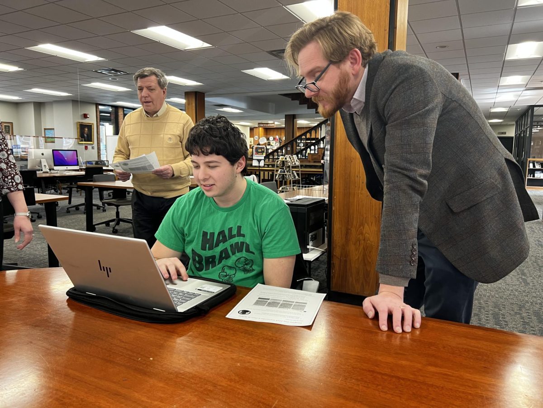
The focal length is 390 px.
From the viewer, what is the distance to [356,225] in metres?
2.83

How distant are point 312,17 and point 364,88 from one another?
4710 mm

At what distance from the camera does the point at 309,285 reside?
1.23 m

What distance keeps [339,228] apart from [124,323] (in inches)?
84.6

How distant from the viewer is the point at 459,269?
114 cm

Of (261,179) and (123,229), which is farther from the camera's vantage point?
(261,179)

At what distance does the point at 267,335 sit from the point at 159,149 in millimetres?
2131

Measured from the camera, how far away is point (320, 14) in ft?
16.5

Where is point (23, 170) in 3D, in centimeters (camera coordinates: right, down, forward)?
(-369, -49, 588)

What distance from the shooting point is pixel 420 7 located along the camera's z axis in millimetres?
4691

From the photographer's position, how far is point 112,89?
35.3ft

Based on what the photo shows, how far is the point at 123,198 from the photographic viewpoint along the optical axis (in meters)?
5.47

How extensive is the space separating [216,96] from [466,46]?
7.44m

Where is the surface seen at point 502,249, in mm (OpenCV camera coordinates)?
(649, 126, 1107)

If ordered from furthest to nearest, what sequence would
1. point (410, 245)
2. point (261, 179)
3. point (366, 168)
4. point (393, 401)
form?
point (261, 179) > point (366, 168) > point (410, 245) > point (393, 401)

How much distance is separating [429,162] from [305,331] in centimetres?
49

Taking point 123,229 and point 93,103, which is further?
point 93,103

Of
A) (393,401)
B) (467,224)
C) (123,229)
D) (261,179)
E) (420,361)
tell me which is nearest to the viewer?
(393,401)

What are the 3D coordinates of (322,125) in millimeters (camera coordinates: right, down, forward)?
(1536, -2334, 11805)

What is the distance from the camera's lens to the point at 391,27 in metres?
2.61

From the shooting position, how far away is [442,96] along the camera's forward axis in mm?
1026

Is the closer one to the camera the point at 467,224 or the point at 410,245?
the point at 410,245

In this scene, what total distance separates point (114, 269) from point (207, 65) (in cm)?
754
